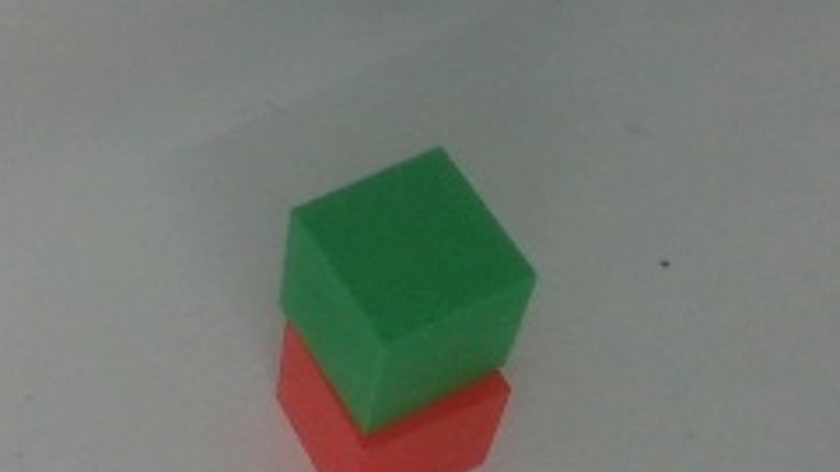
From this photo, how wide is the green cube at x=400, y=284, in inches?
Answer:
I'd say 2.7 in.
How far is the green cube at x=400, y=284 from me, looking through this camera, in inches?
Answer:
17.1 in or so.
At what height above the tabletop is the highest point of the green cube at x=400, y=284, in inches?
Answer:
Its top is 4.0 in up.
